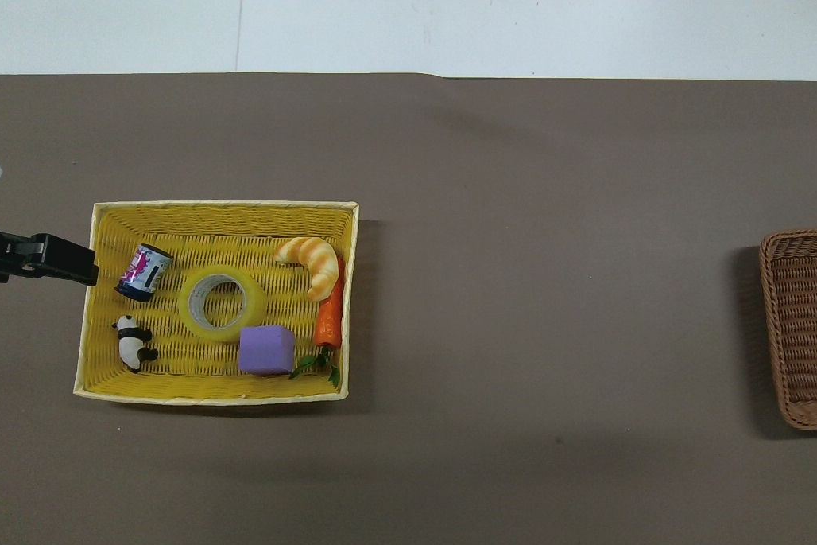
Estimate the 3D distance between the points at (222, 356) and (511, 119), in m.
0.601
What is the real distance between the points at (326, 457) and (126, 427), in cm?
30.7
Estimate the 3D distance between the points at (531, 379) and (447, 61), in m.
0.555
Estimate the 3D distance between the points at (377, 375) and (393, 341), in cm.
5.9
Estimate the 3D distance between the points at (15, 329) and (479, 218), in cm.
75.5
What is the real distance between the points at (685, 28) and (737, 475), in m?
0.756
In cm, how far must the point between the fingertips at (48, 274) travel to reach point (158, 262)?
25.9
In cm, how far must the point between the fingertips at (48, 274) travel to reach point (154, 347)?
30.0
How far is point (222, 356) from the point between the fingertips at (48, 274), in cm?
31.0
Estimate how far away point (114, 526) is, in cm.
81.3
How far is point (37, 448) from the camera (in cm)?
82.6
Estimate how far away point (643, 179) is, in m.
0.907
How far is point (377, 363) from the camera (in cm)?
86.1
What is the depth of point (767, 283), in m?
0.834
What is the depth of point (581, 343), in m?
0.870
